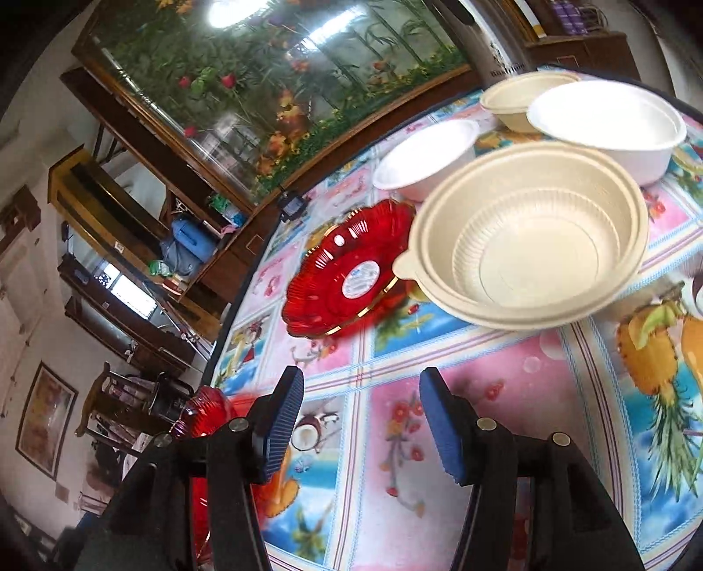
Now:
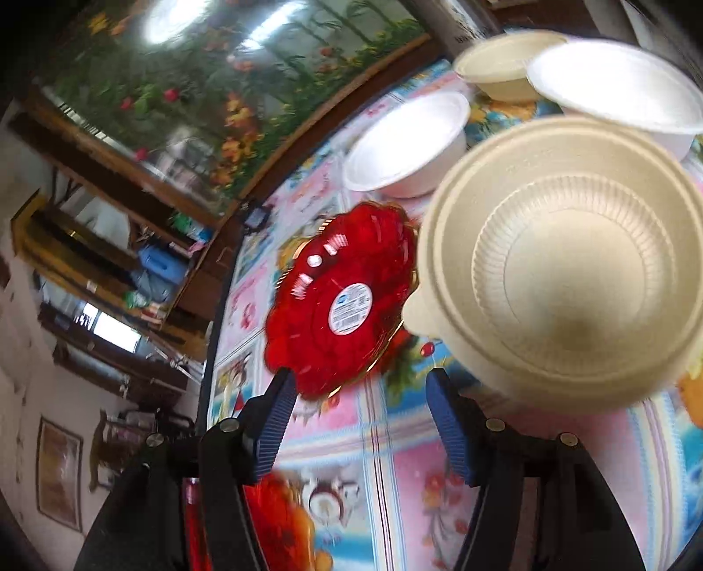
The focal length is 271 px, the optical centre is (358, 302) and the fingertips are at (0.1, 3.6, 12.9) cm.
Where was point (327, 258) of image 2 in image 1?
[349, 240]
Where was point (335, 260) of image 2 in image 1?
[355, 243]
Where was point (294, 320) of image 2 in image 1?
[314, 285]
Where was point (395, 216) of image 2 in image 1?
[407, 213]
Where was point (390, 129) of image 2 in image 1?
[417, 142]
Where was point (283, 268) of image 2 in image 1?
[311, 248]
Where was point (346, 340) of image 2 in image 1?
[353, 303]
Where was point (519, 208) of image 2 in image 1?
[500, 214]
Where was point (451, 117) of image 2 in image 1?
[464, 139]
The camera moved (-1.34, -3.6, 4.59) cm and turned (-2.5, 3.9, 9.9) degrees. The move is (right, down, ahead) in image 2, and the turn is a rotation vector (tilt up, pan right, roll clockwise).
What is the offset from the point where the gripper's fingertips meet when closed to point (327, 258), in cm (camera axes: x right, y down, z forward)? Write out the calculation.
Same point in image 1: (349, 240)
Lens distortion: small
Corrected for the turn = (349, 240) rotated by (2.5, -3.9, -9.9) degrees = (319, 231)
Disparity in y = 231 - 258 = -27 px
Pixels from centre = 231 - 302 = -71 px
Depth = (focal length · move down - pixels from centre · move ahead) / disparity = (271 · (-3.6) - (-71) · 4.59) / (-27) = (-975.6 - (-325.89)) / (-27) = -649.71 / (-27) = 24.1 cm
Right of the camera = (x - centre x) · depth / focal length = (327 - 358) · 24.1 / 271 = -2.8 cm
Down from the camera = (y - centre y) · depth / focal length = (258 - 302) · 24.1 / 271 = -3.9 cm
From the fingertips = (right, down, depth) - fingertips = (-2.8, -3.9, 24.1) - (0.1, 3.6, 12.9) = (-2.9, -7.5, 11.2) cm
Is that point where the fingertips would close? no
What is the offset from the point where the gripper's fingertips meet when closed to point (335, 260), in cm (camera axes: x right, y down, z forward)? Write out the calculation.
Same point in image 1: (355, 243)
Lens distortion: small
Corrected for the turn = (355, 243) rotated by (2.5, -3.9, -9.9) degrees = (325, 233)
Disparity in y = 233 - 260 = -27 px
Pixels from centre = 233 - 302 = -69 px
Depth = (focal length · move down - pixels from centre · move ahead) / disparity = (271 · (-3.6) - (-69) · 4.59) / (-27) = (-975.6 - (-316.71)) / (-27) = -658.89 / (-27) = 24.4 cm
Right of the camera = (x - centre x) · depth / focal length = (335 - 358) · 24.4 / 271 = -2.1 cm
Down from the camera = (y - centre y) · depth / focal length = (260 - 302) · 24.4 / 271 = -3.8 cm
From the fingertips = (right, down, depth) - fingertips = (-2.1, -3.8, 24.4) - (0.1, 3.6, 12.9) = (-2.2, -7.4, 11.5) cm
Is that point where the fingertips would close? no
